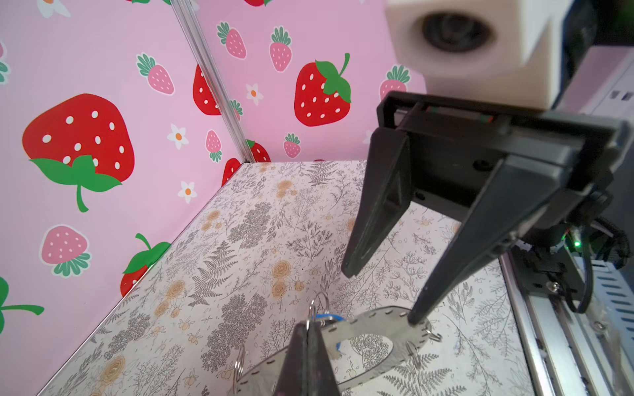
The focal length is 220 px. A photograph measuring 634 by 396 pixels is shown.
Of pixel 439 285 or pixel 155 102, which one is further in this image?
pixel 155 102

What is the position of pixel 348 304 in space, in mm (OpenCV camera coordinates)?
(67, 149, 368)

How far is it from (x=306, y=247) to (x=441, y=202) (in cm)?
35.4

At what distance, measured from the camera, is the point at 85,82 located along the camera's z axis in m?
0.449

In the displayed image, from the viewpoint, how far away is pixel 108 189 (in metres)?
0.491

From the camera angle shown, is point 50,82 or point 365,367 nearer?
point 365,367

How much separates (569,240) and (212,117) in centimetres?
88.7

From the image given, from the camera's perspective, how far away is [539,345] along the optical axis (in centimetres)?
28.0

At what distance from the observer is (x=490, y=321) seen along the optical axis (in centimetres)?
30.6

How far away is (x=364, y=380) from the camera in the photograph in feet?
0.944

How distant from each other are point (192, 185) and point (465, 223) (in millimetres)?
724

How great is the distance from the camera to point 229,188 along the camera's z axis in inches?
28.49

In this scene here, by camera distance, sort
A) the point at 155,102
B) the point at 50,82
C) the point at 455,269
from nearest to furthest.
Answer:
the point at 455,269 < the point at 50,82 < the point at 155,102

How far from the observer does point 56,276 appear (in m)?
0.423

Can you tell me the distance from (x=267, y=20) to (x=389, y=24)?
637 mm

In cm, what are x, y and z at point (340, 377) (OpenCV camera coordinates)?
(4.5, 21.5, 30.2)

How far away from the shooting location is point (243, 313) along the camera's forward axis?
1.324 ft

